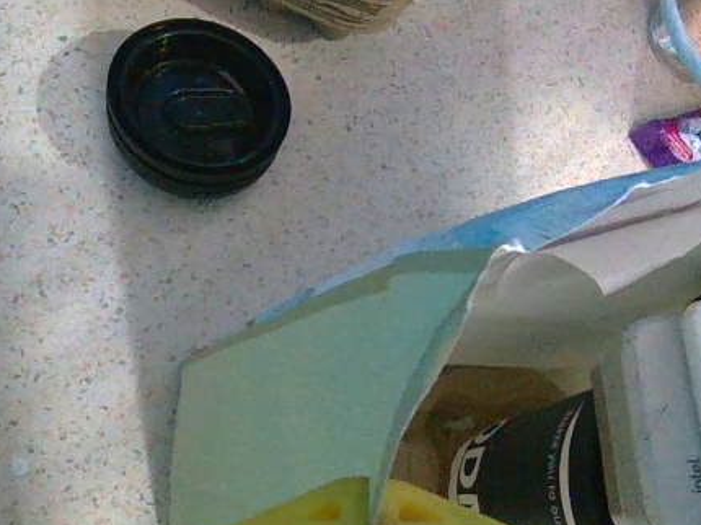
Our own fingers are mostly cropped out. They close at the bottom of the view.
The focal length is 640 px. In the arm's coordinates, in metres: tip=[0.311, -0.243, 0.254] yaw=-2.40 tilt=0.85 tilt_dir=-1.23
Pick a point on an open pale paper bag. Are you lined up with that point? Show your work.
Open pale paper bag: at (294, 398)
Spot straight below the gripper: (185, 485)
Offset right in the picture ~ 0.013 m
Offset up in the picture ~ 0.026 m
Picture right, in the arm's axes = (cos(yaw), sin(yaw)) = (cos(-2.40), sin(-2.40)) = (-0.737, -0.675)
Picture up, in the arm's axes = (-sin(yaw), cos(yaw)) = (0.675, -0.737)
Move = offset right * picture right + offset up * picture up = 0.013 * (-0.737, -0.675) + 0.026 * (0.675, -0.737) = (0.008, -0.028) m
Target = tip + move = (0.311, -0.243) + (0.008, -0.028) = (0.319, -0.271) m
Distance to move = sqrt(0.008**2 + (-0.028)**2) = 0.029 m
Lined up (within 0.02 m)? 0.029 >= 0.02, so no
